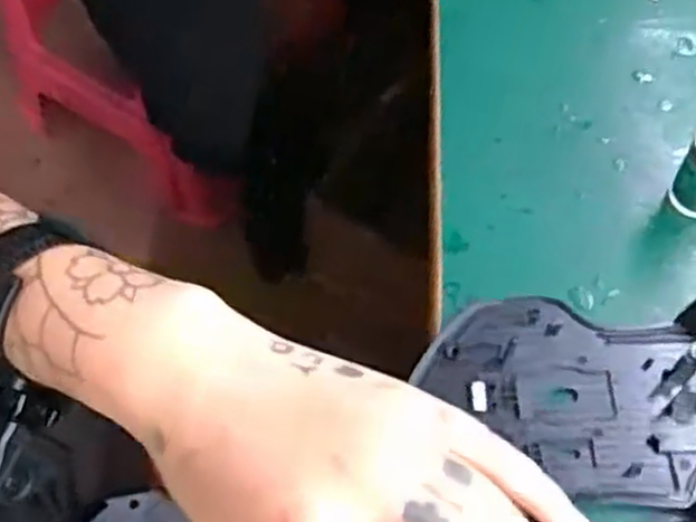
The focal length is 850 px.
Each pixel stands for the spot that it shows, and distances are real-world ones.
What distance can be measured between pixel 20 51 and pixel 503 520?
3.621ft

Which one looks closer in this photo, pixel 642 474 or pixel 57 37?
pixel 642 474

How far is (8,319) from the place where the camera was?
31.0 cm

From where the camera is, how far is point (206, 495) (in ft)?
0.851

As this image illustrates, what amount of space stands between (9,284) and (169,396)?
0.282 ft

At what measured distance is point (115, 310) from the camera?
0.976 ft

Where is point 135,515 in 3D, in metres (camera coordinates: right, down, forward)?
(-0.090, 0.107, 0.367)

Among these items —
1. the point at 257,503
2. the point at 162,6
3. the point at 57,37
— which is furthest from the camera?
the point at 57,37

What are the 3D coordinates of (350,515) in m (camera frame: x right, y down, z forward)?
(0.001, 0.070, 0.236)

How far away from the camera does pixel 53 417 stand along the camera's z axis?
0.346m

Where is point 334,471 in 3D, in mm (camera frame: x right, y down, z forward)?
(-4, 60, 245)

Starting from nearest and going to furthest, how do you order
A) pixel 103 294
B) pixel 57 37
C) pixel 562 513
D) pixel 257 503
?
pixel 257 503, pixel 562 513, pixel 103 294, pixel 57 37

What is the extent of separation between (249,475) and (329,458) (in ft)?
0.076

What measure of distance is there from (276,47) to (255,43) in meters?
0.021

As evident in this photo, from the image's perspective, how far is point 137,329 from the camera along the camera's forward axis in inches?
11.38

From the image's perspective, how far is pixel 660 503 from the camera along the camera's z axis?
28.4 centimetres

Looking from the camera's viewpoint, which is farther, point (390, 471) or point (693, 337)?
point (693, 337)

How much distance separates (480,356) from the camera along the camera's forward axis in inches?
12.27

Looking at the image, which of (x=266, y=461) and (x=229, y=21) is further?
(x=229, y=21)

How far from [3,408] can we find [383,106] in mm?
582

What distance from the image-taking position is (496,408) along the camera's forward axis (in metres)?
0.301

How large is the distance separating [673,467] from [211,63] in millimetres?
650

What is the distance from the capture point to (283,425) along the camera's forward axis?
0.841 ft
